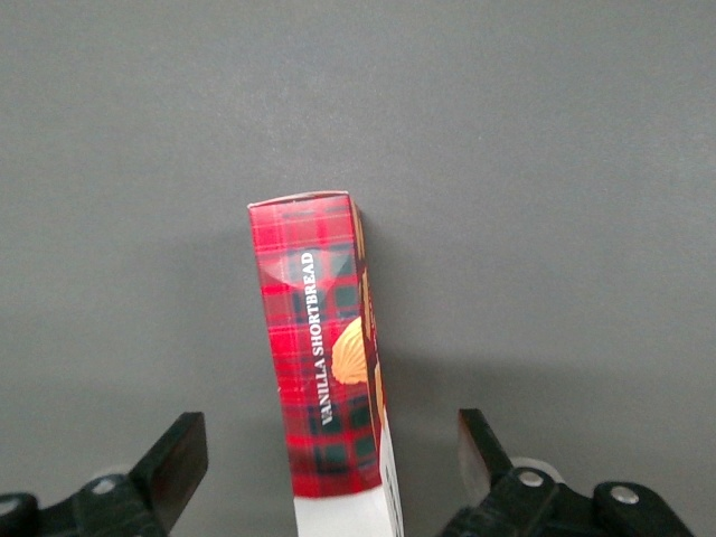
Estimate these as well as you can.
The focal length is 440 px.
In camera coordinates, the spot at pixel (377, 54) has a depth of 10 inches.
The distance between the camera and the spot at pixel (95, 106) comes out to 11 inches.
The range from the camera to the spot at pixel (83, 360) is 11 inches.
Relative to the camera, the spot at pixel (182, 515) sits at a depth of 11 inches.
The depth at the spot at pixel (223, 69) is 10 inches.
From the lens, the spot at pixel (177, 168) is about 11 inches away.
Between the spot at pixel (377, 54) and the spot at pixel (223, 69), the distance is 4 inches.
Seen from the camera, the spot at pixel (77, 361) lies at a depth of 11 inches.
